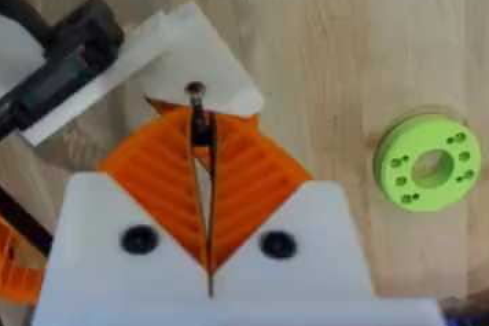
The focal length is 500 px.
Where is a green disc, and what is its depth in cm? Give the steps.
Pixel: (429, 156)
Edges: (374, 163), (480, 163)
Size in the image = 480 - 374 = 106 px
True size ≈ 9.1 cm
Distance from the camera = focal length · true size / size in the image = 500 · 9.1 / 106 = 42.9 cm
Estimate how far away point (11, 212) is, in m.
0.248
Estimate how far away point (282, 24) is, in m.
0.391
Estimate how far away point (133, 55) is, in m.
0.195
